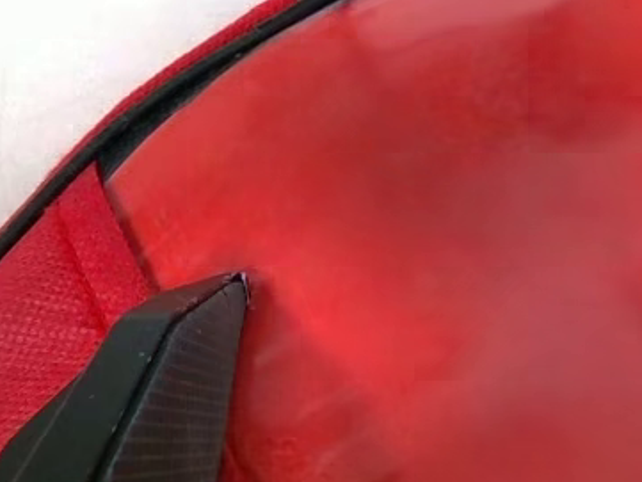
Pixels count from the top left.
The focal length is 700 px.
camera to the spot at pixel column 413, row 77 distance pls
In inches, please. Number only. 4.6
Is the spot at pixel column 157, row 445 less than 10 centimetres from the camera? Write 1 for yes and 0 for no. 1
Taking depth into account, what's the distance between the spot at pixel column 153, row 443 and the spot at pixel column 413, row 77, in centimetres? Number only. 7.2
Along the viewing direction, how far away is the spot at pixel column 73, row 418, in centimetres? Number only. 6.8
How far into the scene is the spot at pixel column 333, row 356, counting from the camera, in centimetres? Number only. 10.3
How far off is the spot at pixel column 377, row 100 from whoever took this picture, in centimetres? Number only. 11.5
